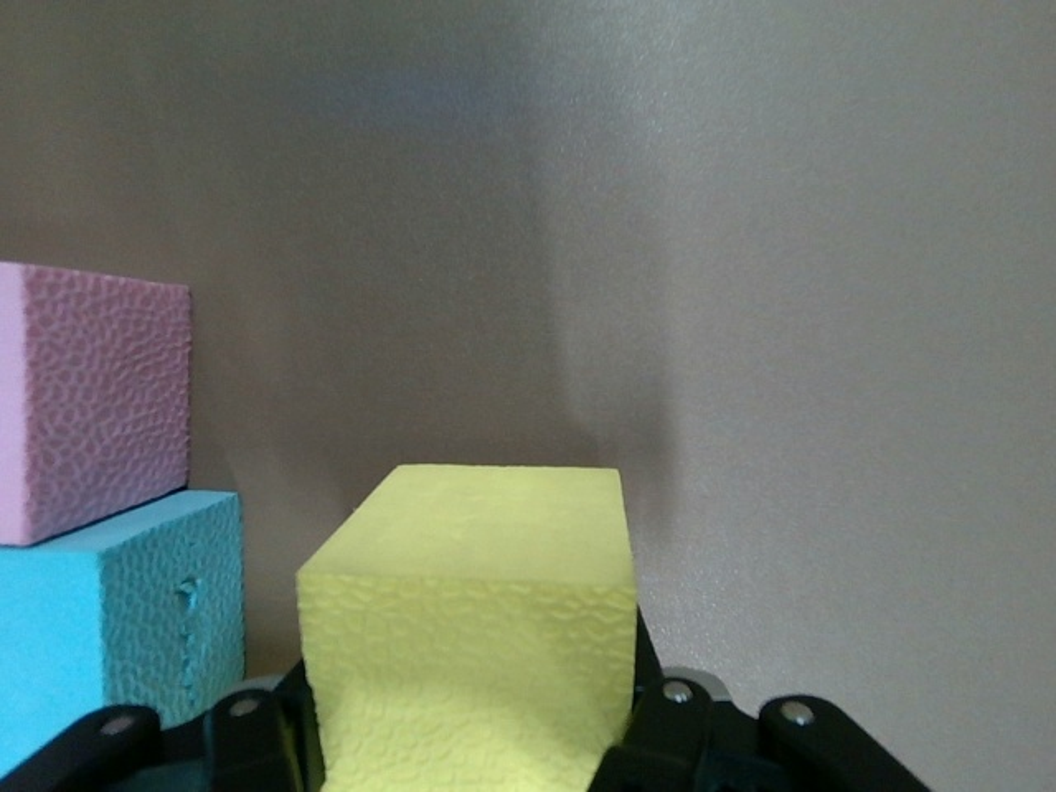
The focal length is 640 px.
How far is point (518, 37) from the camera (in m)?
0.179
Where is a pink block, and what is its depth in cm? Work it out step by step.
Position in the image: (93, 345)
Edges: (95, 274), (95, 518)
Size in the image = 518 - 274 = 244 px
True size ≈ 5.8 cm
Distance = focal length * true size / size in the image = 640 * 5.8 / 244 = 15.2 cm
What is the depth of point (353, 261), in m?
0.186
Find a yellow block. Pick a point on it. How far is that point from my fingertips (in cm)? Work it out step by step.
Where the fingertips would meet: at (489, 631), depth ≈ 16.4 cm
Yellow block: at (467, 606), depth ≈ 10.5 cm
Ahead = object depth - fingertip depth = 10.5 - 16.4 = -5.9 cm
Right of the fingertips ≈ 0.0 cm
Down from the fingertips ≈ -2.5 cm
Straight-line distance = sqrt(ahead^2 + right^2 + down^2) = sqrt((-5.9)^2 + 0.0^2 + (-2.5)^2) = 6.4 cm
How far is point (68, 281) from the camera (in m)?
0.140
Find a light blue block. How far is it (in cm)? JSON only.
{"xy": [122, 609], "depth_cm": 14.1}
